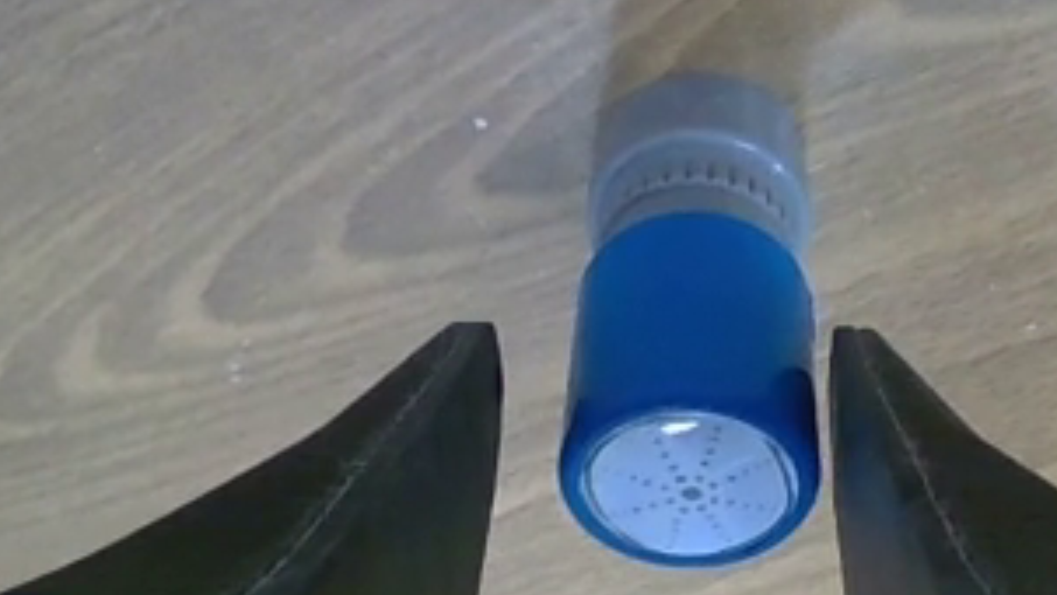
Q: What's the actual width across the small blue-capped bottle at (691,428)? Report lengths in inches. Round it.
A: 1 in
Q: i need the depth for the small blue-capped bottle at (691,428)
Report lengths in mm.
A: 135 mm
